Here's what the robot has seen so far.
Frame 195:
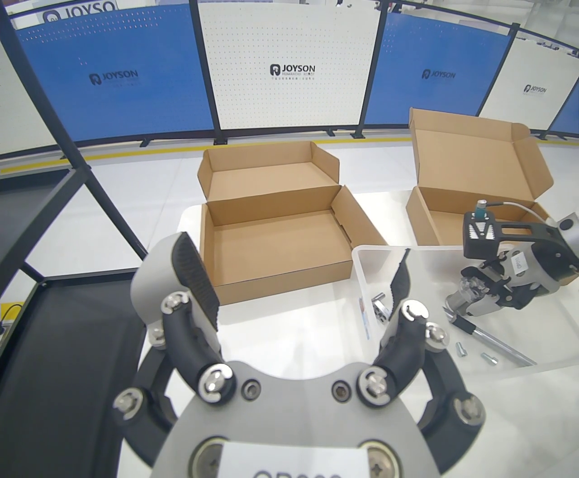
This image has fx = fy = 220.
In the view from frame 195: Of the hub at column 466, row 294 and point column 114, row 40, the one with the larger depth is point column 114, row 40.
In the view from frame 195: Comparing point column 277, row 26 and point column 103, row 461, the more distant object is point column 277, row 26.
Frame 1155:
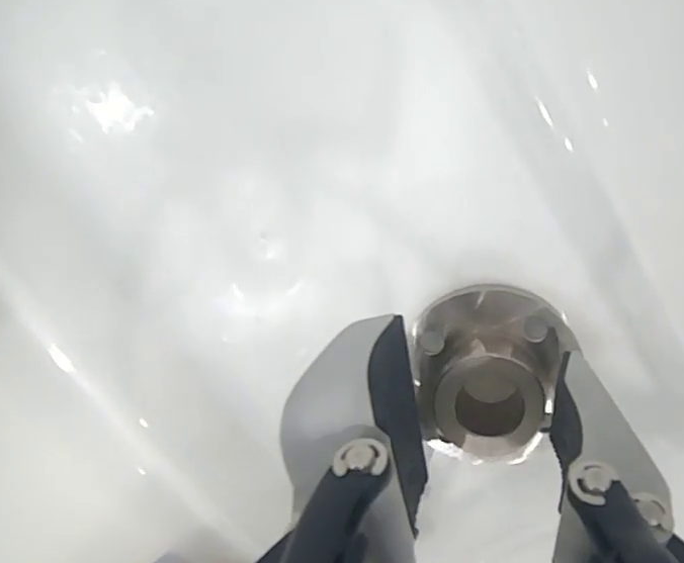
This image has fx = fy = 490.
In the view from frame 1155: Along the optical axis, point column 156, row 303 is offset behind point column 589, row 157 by 4.0 centimetres.
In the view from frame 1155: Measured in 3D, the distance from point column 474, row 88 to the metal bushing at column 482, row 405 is 8.7 centimetres.
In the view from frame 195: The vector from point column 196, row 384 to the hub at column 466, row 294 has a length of 41.4 centimetres.
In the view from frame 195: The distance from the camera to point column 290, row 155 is 65.4 centimetres.
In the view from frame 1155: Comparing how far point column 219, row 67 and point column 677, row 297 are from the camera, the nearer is point column 677, row 297.
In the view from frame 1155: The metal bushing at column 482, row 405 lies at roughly 12.9 centimetres from the camera.
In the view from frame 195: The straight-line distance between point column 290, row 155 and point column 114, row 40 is 183.6 centimetres.
